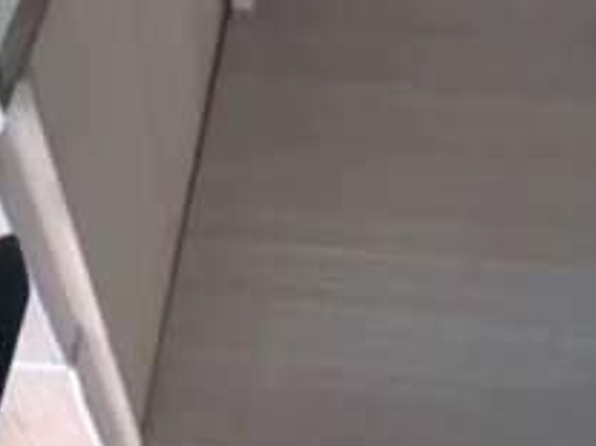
1. Tell me the distance between the camera and the spot at 384,53.
Approximately 623 millimetres.
2. How far into the scene is the spot at 159,214, counting from the camera?
Approximately 471 millimetres.
3. Compute the depth of the spot at 525,375 in camera coordinates.
Approximately 481 millimetres.
4. From where the camera is, is the spot at 194,300 the more distant one compared to the spot at 450,79?
No.
5. If I drew a straight line from the spot at 450,79 to the spot at 525,375, how long would it be?
Approximately 212 millimetres.
6. Under 300 millimetres from the camera, the spot at 277,96?
No.
7. Estimate the camera's range to the spot at 439,156.
Approximately 571 millimetres.
